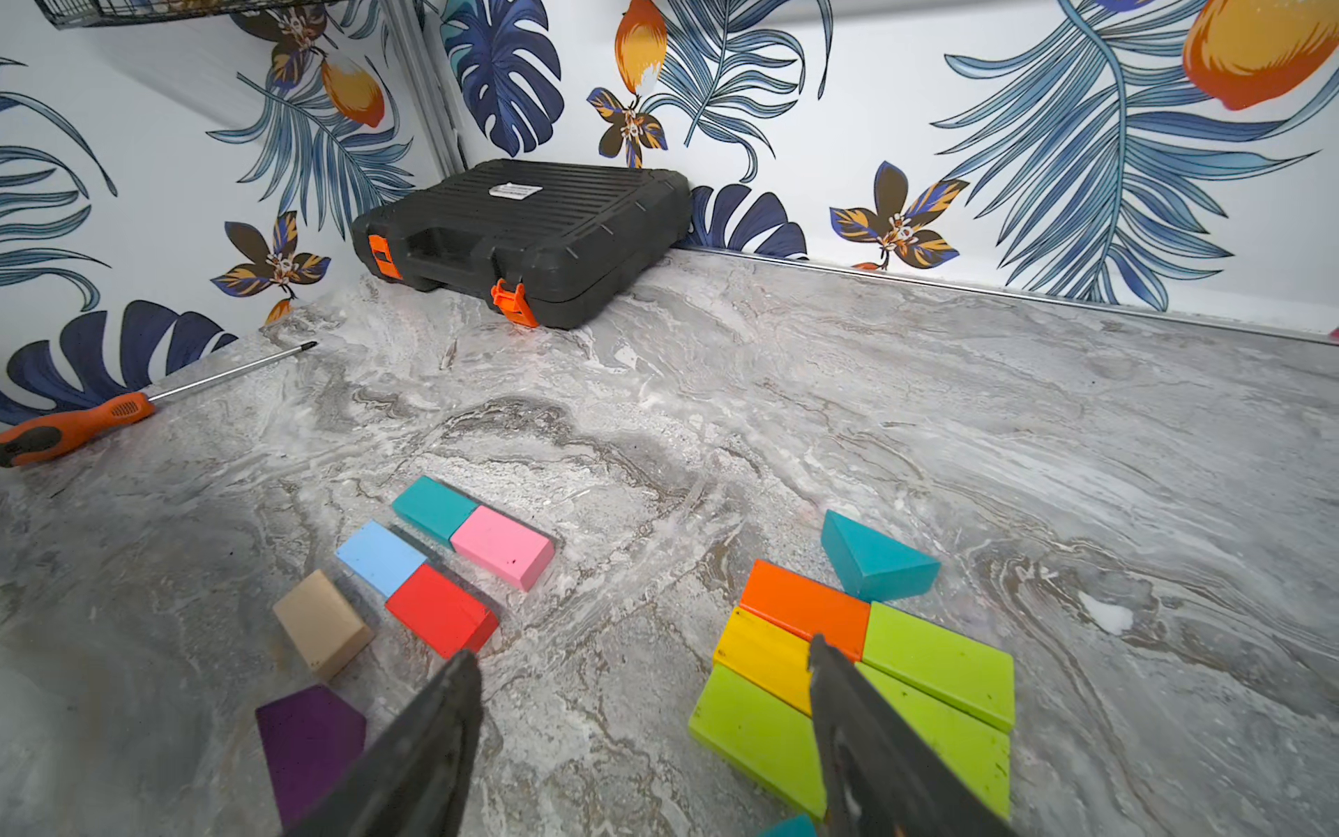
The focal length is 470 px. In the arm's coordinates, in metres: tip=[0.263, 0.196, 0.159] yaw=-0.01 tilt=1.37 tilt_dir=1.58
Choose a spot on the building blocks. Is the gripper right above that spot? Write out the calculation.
Building blocks: at (935, 661)
Where the gripper would land: below the image
Error right in the image ≈ 0.119 m
Error up in the image ≈ 0.060 m
Image right, in the arm's axes = (cos(yaw), sin(yaw)) = (cos(-0.01), sin(-0.01)) = (1.000, -0.010)
Image up, in the arm's axes = (-sin(yaw), cos(yaw)) = (0.010, 1.000)
Move = error right × image right + error up × image up = 0.119 × (1.000, -0.010) + 0.060 × (0.010, 1.000) = (0.120, 0.059) m
Target = tip + move = (0.263, 0.196) + (0.120, 0.059) = (0.383, 0.255) m
Distance to move = √(0.120² + 0.059²) = 0.134 m
Lined up (within 0.02 m)? 0.134 ≥ 0.02, so no
